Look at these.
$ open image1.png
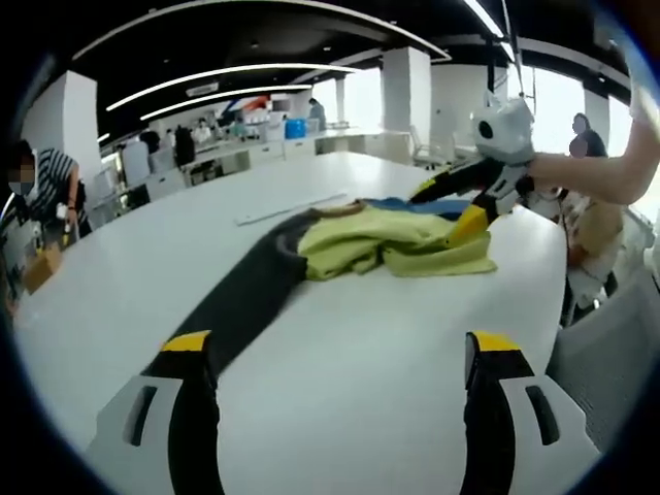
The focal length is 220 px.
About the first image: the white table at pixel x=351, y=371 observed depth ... 19.3 cm
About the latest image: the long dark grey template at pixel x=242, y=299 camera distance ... 26.4 cm
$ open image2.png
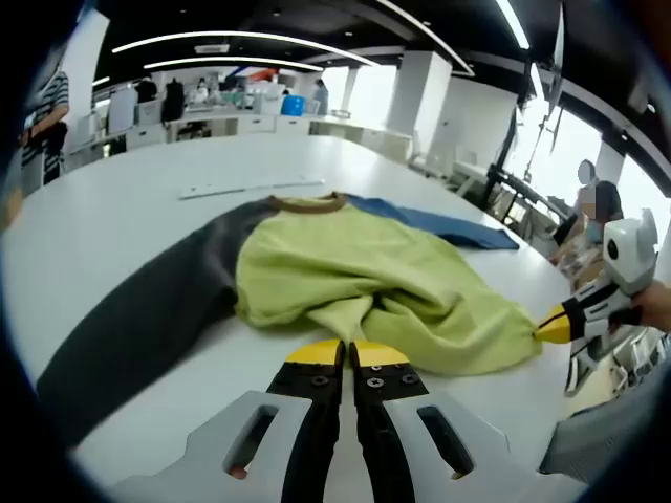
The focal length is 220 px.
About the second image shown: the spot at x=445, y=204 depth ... 52.0 cm
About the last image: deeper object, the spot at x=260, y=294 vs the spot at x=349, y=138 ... The spot at x=349, y=138
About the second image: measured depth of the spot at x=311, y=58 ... 435.5 cm
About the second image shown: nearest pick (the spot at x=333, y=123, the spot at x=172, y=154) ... The spot at x=172, y=154
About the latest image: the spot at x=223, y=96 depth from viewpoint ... 392.4 cm
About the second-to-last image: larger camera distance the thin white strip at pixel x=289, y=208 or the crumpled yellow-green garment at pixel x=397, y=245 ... The thin white strip
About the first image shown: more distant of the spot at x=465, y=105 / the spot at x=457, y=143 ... The spot at x=465, y=105
